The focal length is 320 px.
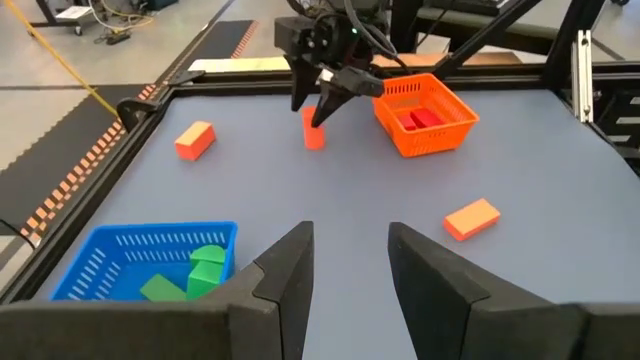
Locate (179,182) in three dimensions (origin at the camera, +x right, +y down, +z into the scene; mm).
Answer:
(-206, -1, 465)

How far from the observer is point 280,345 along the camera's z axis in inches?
2.38

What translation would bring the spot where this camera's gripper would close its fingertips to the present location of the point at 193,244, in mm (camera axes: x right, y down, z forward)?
(-149, 47, 237)

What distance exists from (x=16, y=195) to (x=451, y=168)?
7.475 ft

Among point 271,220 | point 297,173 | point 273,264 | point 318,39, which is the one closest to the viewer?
point 273,264

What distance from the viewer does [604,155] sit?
18.19 inches

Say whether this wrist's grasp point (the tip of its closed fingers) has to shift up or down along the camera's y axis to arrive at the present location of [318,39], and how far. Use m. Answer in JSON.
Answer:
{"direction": "up", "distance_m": 0.187}

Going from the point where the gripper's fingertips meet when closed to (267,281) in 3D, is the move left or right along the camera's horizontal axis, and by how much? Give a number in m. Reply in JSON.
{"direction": "left", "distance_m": 0.021}

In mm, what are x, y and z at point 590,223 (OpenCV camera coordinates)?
(315, 47, 376)

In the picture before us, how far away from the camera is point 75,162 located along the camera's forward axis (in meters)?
1.95

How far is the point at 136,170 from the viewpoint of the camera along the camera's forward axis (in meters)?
0.49

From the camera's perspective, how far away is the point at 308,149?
0.51 metres

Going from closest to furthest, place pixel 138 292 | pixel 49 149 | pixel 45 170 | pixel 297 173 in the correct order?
pixel 138 292 < pixel 297 173 < pixel 45 170 < pixel 49 149

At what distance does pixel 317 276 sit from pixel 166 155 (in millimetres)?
326

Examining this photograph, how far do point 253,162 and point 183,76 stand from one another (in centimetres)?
32.5

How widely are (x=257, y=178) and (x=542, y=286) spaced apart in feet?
1.19

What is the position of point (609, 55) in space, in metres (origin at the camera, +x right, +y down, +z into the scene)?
(2.322, -1.034, 2.597)

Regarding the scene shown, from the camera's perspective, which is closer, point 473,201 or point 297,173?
point 473,201

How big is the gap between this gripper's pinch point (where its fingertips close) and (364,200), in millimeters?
316

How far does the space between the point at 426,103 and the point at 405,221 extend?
257 mm

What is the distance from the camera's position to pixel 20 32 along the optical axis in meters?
3.74

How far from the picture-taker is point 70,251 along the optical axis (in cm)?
38.6

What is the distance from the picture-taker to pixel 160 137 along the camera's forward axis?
0.55 m

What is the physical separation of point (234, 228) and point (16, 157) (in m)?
2.51

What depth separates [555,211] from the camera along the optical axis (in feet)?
1.29

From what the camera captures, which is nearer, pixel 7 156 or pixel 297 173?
pixel 297 173

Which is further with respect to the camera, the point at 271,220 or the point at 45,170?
the point at 45,170
